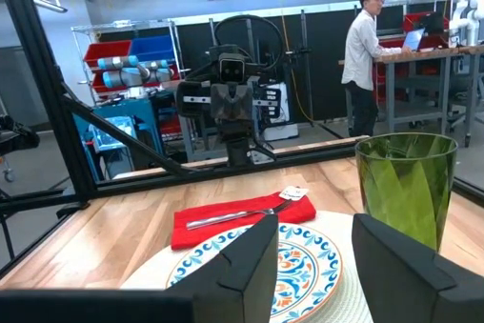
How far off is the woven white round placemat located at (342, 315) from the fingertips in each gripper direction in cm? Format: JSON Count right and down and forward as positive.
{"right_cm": 4.5, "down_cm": 18.0, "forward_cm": 13.6}
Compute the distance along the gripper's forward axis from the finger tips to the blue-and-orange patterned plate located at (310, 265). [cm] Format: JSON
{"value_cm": 21.1}
